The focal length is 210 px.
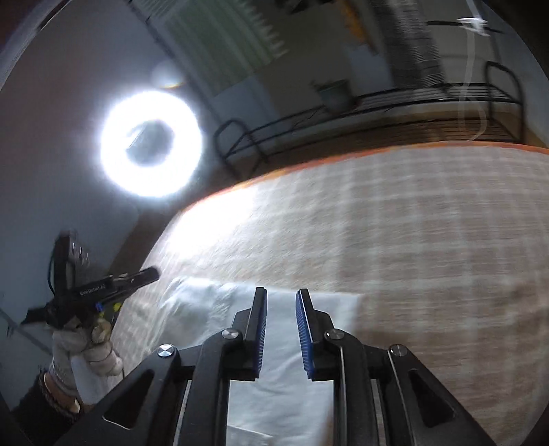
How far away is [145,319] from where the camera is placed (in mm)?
382

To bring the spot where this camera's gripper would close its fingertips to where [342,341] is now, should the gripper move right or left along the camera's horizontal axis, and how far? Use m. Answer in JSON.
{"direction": "right", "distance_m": 0.025}

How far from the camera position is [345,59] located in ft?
2.736

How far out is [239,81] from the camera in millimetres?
776

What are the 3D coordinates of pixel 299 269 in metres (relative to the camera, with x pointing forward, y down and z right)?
(0.258, 0.041, 0.033)

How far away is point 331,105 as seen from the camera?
78.9cm

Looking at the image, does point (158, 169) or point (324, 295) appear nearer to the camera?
point (324, 295)

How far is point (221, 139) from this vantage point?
1160mm

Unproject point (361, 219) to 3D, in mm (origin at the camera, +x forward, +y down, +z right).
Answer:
(255, -21, 114)

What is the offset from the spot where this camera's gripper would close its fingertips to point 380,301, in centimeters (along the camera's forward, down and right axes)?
(4.9, 2.6, 10.3)

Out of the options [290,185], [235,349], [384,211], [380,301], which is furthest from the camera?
[290,185]

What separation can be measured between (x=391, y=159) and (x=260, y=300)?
314 millimetres

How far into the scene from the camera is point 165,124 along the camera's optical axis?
0.464 metres

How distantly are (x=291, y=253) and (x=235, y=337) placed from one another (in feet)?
0.701

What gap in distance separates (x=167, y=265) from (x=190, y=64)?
94.4cm

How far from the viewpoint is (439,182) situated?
0.210 metres

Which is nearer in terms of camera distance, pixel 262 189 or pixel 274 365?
pixel 274 365

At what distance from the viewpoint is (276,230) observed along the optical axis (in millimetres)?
331

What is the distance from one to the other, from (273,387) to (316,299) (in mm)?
99

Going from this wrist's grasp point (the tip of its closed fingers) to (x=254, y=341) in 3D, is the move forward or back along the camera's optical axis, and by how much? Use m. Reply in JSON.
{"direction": "back", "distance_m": 0.055}

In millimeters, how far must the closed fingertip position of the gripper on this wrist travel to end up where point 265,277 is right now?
150

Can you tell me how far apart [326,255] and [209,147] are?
109.8 centimetres

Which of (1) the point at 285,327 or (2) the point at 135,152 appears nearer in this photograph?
(1) the point at 285,327

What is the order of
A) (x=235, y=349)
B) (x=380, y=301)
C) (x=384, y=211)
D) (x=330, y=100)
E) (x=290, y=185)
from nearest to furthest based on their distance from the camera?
(x=235, y=349), (x=380, y=301), (x=384, y=211), (x=290, y=185), (x=330, y=100)

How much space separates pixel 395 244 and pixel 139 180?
607 mm

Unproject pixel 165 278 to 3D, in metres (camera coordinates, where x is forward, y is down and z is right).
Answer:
(0.439, 0.099, -0.246)

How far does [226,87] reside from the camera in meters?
0.809
